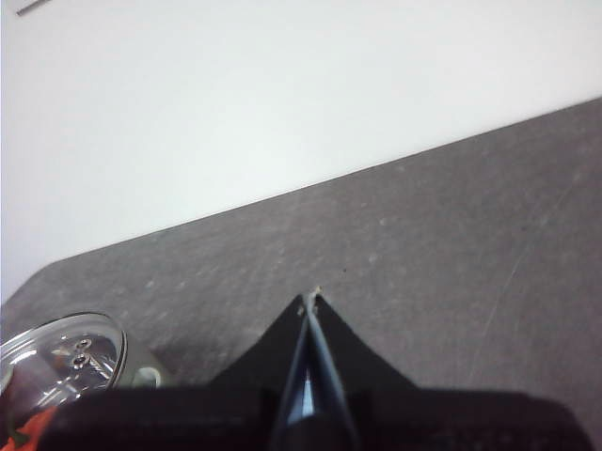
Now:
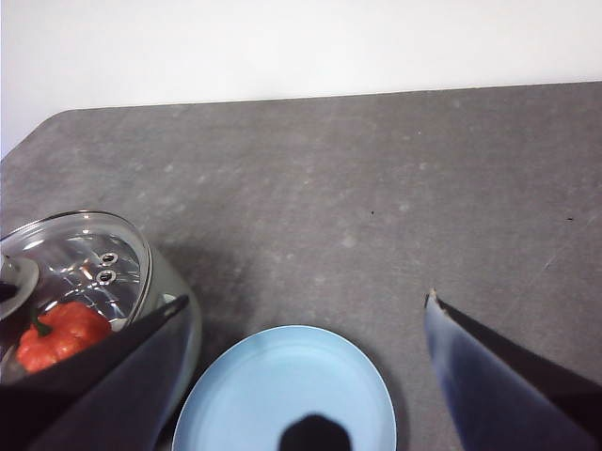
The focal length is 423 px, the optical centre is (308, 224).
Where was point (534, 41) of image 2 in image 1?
[450, 104]
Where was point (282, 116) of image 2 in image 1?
[251, 216]
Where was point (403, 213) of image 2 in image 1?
[373, 263]
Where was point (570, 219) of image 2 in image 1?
[524, 229]
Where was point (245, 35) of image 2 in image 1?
[205, 156]
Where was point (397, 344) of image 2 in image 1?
hidden
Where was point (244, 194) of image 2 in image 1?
[222, 286]
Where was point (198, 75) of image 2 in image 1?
[170, 200]
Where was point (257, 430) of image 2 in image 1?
out of view
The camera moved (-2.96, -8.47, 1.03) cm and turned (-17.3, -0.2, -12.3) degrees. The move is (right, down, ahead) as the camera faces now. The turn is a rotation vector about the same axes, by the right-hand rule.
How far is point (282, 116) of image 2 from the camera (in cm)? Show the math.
Same point in image 1: (251, 216)
Lens distortion: small
Corrected for the turn = (251, 216) rotated by (17.3, 0.2, 12.3) degrees = (267, 72)
Parallax in y = 72 - 116 = -44 px
Pixels from centre = 72 - 224 = -152 px
Depth = (focal length * move down - pixels from centre * move ahead) / parallax = (423 * (-8.47) - (-152) * 1.03) / (-44) = (-3582.81 - (-156.56)) / (-44) = -3426.25 / (-44) = 77.9 cm
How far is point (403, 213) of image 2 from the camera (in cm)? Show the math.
Same point in image 1: (373, 263)
Lens distortion: small
Corrected for the turn = (373, 263) rotated by (17.3, 0.2, 12.3) degrees = (379, 148)
Parallax in y = 148 - 213 = -65 px
Pixels from centre = 148 - 224 = -76 px
Depth = (focal length * move down - pixels from centre * move ahead) / parallax = (423 * (-8.47) - (-76) * 1.03) / (-65) = (-3582.81 - (-78.28)) / (-65) = -3504.53 / (-65) = 53.9 cm
